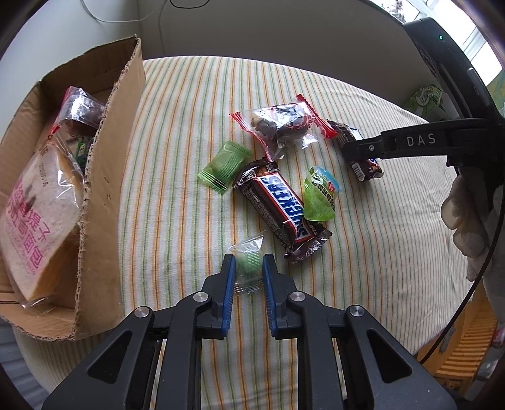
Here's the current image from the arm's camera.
gripper opening for the green packet = 0.023m
farther item, the green jelly cup vs the open cardboard box = The green jelly cup
distance the green packet seen at (x=226, y=166) to the open cardboard box seen at (x=104, y=177) = 0.086m
